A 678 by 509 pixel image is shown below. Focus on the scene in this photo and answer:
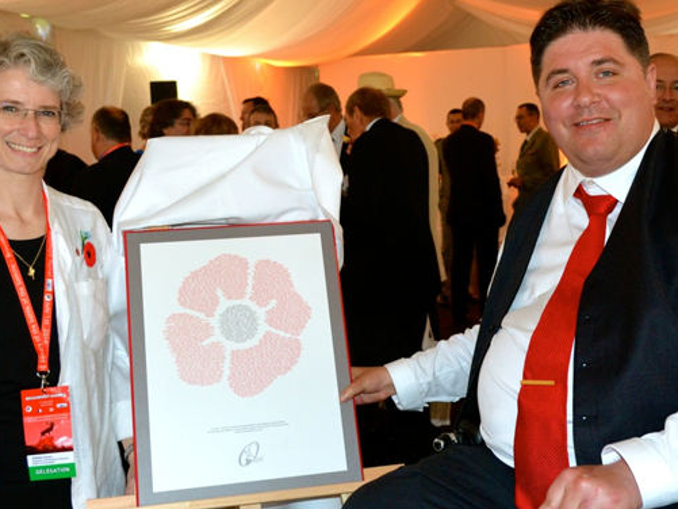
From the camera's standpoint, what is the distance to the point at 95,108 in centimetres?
903

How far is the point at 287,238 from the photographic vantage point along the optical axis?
6.50ft

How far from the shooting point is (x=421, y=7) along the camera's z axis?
1195cm

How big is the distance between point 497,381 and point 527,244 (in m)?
0.35

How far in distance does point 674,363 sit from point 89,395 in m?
1.30

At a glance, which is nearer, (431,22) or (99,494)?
(99,494)

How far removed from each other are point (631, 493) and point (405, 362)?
0.77 metres

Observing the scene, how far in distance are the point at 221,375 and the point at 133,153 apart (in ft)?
7.55

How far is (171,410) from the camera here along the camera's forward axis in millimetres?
1805

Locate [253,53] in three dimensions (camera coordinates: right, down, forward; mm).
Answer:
(-1232, -2904, 11512)

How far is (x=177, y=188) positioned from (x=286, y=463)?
75 cm

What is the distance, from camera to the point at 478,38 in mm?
13479

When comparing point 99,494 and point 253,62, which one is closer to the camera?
point 99,494

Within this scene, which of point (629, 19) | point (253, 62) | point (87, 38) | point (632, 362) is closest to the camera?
point (632, 362)

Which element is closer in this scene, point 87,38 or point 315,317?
point 315,317

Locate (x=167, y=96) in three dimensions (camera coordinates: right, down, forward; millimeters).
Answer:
(-1649, -1513, 7654)

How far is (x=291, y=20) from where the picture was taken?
10.1 m

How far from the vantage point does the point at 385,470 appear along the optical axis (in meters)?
1.91

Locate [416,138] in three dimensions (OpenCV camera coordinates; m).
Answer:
(0.41, -0.61, 4.24)

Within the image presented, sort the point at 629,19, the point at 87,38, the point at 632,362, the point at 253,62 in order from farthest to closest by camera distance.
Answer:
the point at 253,62
the point at 87,38
the point at 629,19
the point at 632,362

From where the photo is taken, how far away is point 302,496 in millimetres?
1813

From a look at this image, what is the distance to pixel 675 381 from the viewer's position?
1505mm

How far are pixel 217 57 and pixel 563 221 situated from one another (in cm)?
1031
